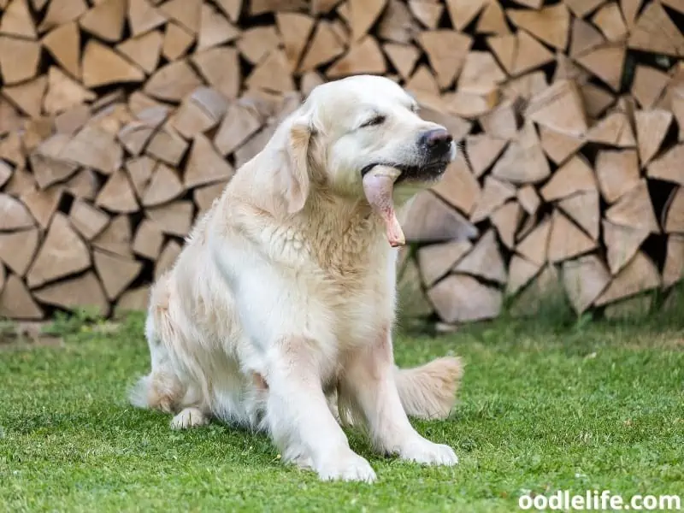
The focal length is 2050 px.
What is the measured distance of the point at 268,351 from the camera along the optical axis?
6.73m

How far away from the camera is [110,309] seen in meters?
14.2

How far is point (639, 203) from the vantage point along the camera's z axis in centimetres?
1226

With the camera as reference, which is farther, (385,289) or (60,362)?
(60,362)

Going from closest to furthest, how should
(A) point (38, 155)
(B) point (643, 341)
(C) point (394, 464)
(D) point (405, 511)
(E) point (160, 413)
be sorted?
(D) point (405, 511) → (C) point (394, 464) → (E) point (160, 413) → (B) point (643, 341) → (A) point (38, 155)

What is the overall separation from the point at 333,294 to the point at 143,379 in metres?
2.40

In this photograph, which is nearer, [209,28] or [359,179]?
[359,179]

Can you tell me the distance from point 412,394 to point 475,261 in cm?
486

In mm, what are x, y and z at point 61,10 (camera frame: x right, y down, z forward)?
(-1908, -1675, 14000)

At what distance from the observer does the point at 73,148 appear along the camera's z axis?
45.0 ft

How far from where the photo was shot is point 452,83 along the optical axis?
13.5 m

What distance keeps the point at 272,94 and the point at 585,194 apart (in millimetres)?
2554

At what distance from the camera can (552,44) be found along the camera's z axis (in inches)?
512

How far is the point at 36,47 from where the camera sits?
14.0 metres

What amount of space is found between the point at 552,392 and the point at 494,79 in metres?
4.57

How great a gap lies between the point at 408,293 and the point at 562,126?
144 centimetres

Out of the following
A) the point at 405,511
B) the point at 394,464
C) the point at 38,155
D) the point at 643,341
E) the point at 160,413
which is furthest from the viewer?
the point at 38,155

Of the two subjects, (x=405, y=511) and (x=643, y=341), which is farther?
(x=643, y=341)

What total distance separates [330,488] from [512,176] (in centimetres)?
729

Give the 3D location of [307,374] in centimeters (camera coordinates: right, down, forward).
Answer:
(-11, 38, 664)

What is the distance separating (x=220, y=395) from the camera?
802 cm

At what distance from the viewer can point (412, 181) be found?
6543mm

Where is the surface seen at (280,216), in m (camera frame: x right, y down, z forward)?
(-0.21, -0.13, 6.91)
